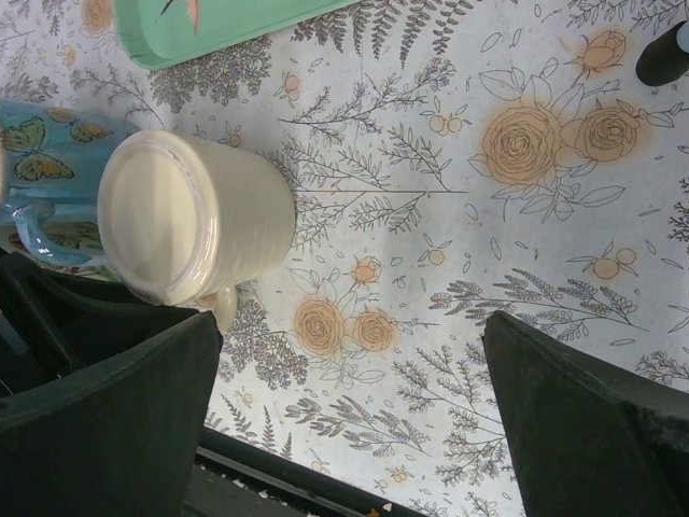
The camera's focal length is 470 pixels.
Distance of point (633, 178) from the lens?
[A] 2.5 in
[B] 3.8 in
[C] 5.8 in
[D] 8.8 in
[D] 8.8 in
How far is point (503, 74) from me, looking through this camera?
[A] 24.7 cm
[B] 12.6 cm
[A] 24.7 cm
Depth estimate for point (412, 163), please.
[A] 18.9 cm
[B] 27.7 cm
[B] 27.7 cm
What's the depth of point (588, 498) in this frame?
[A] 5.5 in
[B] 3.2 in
[B] 3.2 in
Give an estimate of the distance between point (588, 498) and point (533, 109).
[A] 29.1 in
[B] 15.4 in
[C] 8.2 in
[C] 8.2 in
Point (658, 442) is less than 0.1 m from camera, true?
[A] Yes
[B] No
[A] Yes
